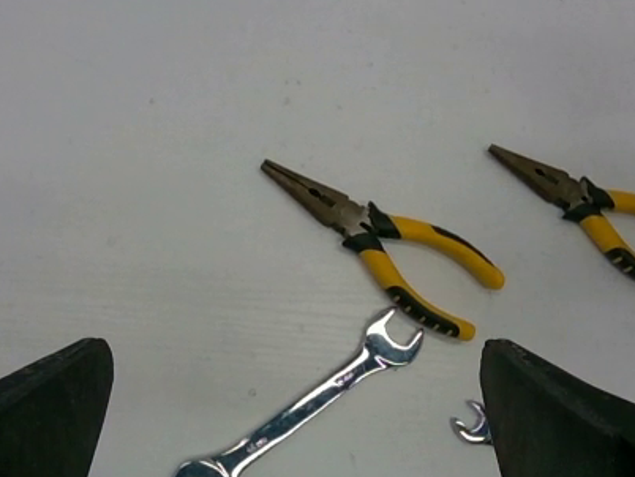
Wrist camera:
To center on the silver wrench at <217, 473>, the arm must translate left.
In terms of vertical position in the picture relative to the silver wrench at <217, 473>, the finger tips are further up.
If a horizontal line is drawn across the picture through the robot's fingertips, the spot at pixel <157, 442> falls below it.
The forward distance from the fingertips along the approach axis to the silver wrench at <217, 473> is 51 millimeters.
